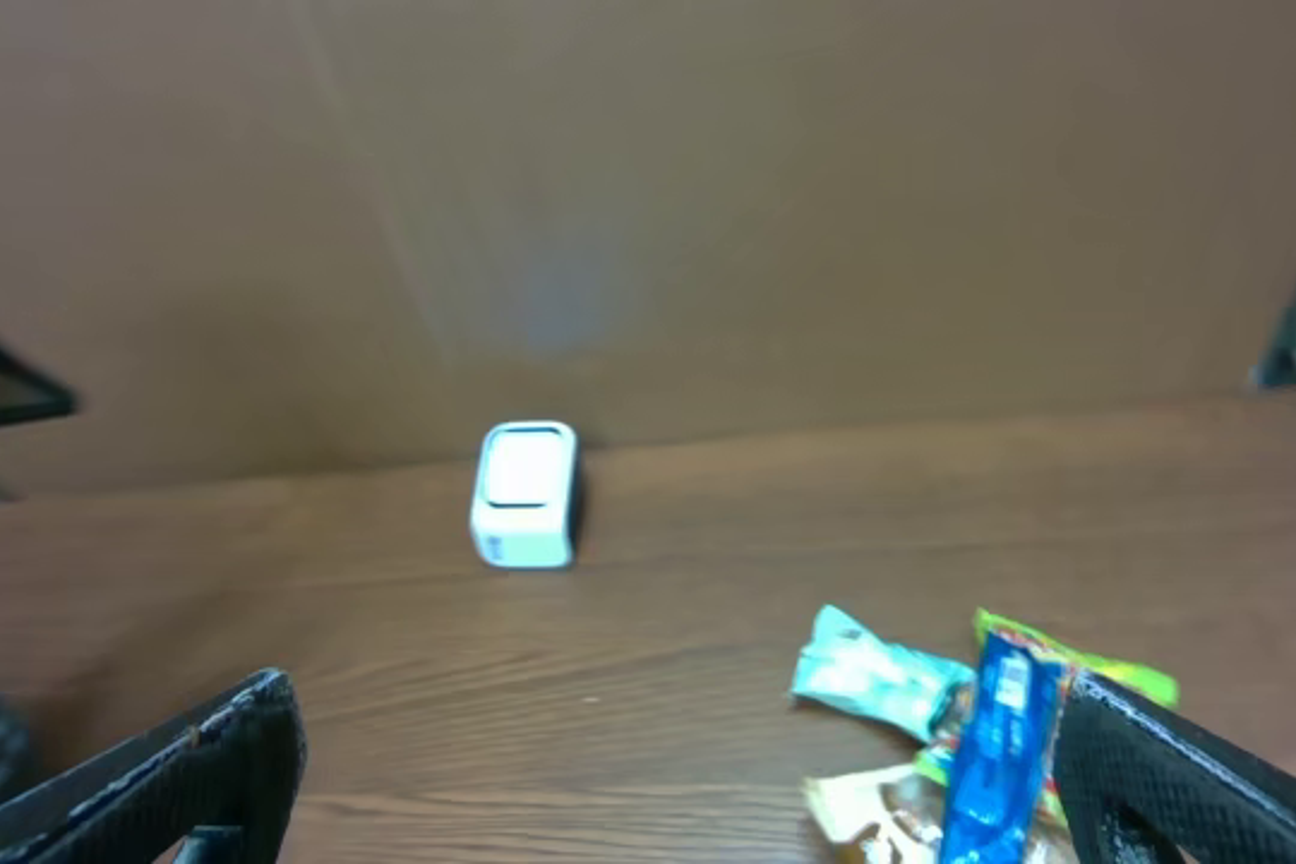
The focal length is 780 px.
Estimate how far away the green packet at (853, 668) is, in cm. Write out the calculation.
True span ~ 11.0 cm
Edges: (805, 647), (943, 708)
Span in the image = sqrt((943 - 805)**2 + (708 - 647)**2) = 151 px
Distance from the camera = focal length * true span / span in the image = 780 * 11.0 / 151 = 56.8 cm
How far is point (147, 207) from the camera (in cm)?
69.4
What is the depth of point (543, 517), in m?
0.714
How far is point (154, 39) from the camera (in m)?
0.593
